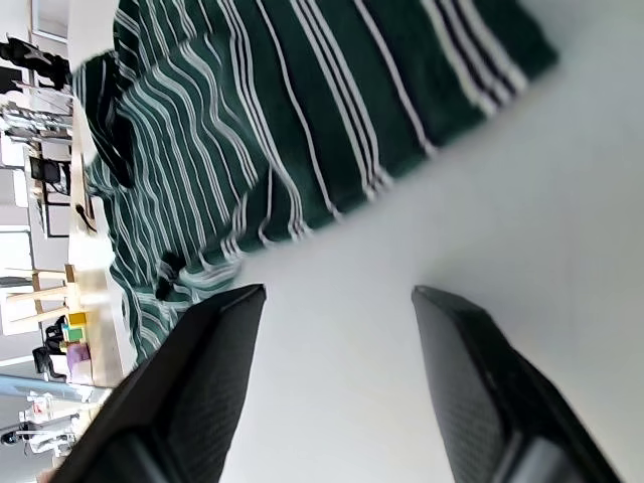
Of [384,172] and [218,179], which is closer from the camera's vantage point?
[384,172]

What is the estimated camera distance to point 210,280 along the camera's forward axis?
0.647ft

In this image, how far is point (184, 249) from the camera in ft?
0.743

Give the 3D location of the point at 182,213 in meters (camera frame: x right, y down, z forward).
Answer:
(-0.105, -0.035, 0.220)

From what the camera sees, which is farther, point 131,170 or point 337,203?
point 131,170

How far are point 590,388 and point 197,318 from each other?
0.098 metres

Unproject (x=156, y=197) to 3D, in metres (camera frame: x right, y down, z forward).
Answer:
(-0.146, -0.055, 0.260)

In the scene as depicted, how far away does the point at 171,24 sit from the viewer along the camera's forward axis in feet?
0.677

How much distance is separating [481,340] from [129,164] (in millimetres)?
361

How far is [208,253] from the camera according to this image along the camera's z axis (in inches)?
7.25

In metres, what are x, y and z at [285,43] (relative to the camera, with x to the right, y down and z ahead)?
(-0.017, -0.087, 0.121)

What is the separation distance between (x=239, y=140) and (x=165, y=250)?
147mm

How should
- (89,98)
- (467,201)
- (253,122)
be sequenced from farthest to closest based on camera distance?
(89,98)
(253,122)
(467,201)

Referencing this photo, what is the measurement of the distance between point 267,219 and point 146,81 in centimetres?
18.7

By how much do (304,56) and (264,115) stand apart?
2.8 cm

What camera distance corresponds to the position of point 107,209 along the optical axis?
0.378 meters

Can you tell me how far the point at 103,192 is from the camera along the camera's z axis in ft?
1.251

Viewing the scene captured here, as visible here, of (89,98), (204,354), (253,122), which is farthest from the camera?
(89,98)

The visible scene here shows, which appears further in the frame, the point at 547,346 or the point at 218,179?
the point at 218,179

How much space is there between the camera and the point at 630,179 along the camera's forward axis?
6.8cm

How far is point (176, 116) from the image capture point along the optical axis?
0.691 feet

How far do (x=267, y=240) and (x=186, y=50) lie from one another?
13.5 centimetres

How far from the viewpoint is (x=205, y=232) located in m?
0.198
